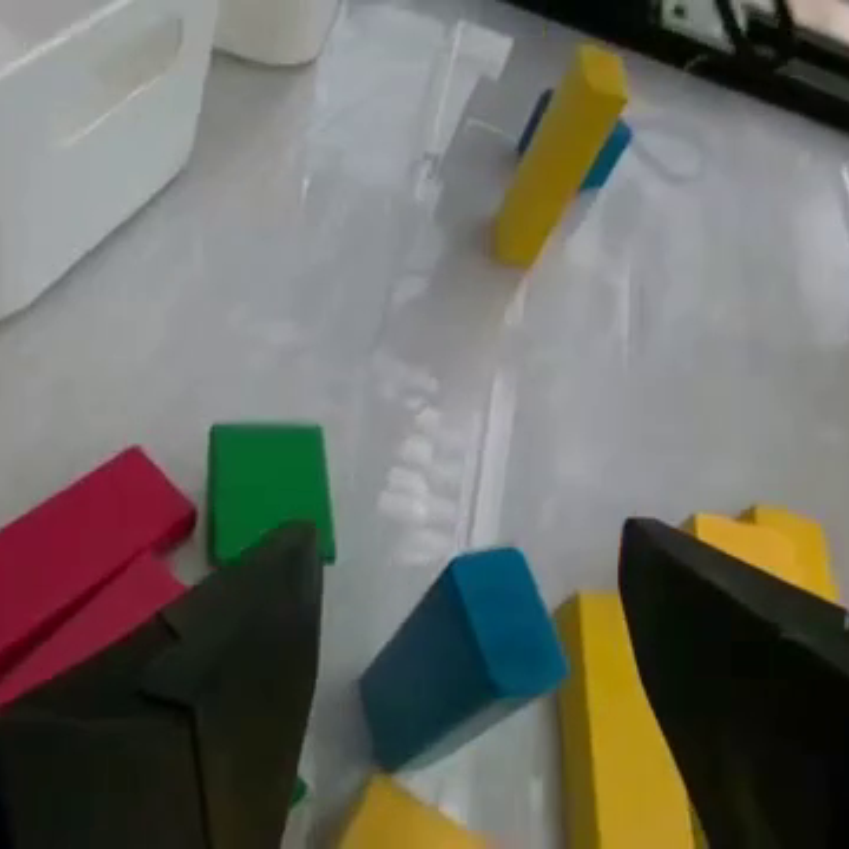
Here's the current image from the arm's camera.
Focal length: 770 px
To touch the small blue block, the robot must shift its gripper 0.2cm to the right, 2.5cm down and 1.3cm forward.
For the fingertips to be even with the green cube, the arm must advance 7.8cm.
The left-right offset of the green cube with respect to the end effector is 4.1cm to the left.
